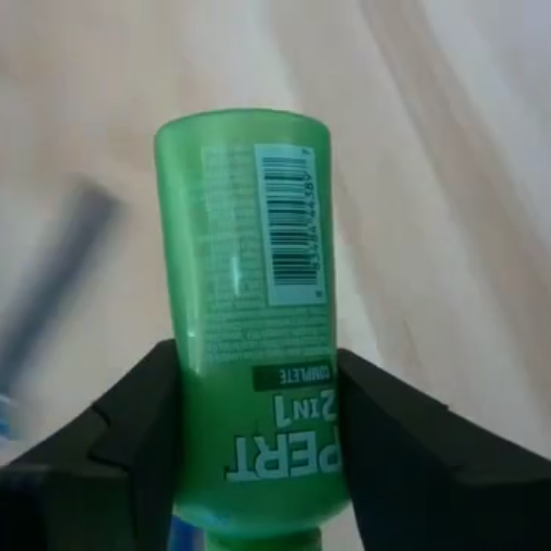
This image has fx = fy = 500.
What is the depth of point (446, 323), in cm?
18.2
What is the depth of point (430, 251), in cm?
19.1
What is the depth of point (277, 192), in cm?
8.8
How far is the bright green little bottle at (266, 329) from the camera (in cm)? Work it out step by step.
Real span: about 2.9 cm
Edges: (175, 335), (336, 326)
Span in the image = sqrt((336 - 175)^2 + (335 - 326)^2) = 161 px
Depth = focal length * real span / span in the image = 500 * 2.9 / 161 = 9.0 cm
